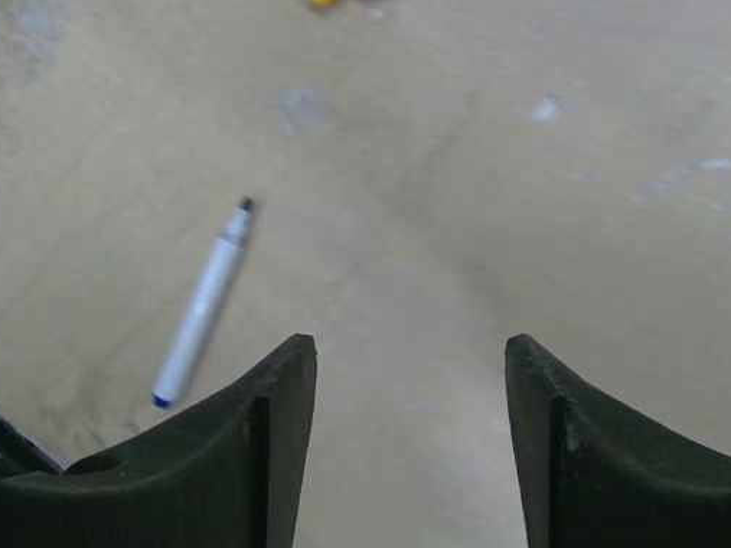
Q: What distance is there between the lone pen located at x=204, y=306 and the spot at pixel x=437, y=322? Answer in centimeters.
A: 9 cm
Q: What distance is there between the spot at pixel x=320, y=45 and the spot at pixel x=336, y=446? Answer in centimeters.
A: 14 cm
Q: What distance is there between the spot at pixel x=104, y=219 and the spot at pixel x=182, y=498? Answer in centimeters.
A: 20 cm
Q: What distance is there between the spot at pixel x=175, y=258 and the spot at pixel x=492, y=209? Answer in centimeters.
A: 12 cm
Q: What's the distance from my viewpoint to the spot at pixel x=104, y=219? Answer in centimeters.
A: 25 cm
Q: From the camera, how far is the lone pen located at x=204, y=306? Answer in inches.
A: 9 in
